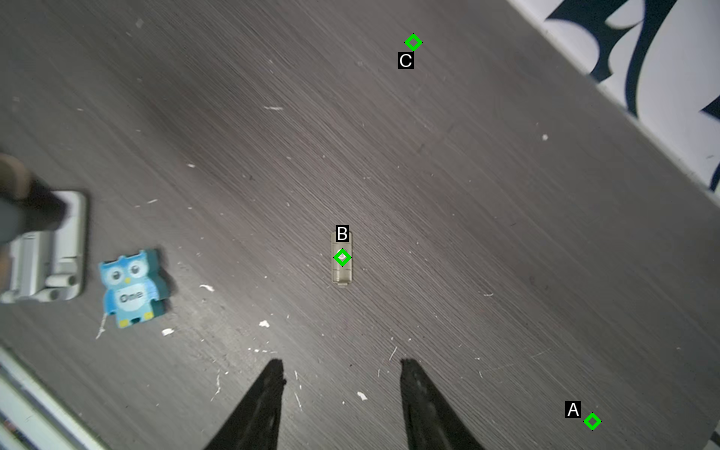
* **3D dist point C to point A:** 502 mm
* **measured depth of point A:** 309 mm
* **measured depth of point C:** 334 mm
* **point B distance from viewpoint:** 300 mm
